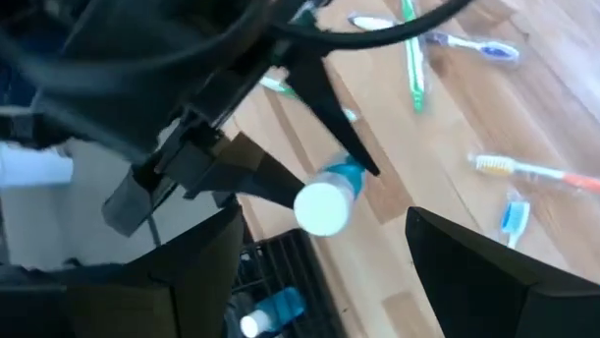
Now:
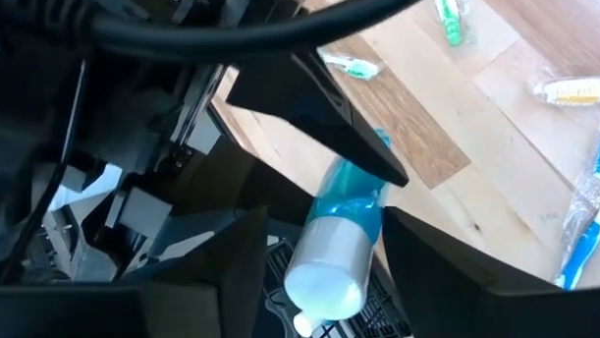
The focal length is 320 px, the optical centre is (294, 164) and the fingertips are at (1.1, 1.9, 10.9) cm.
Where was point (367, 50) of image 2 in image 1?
[352, 102]
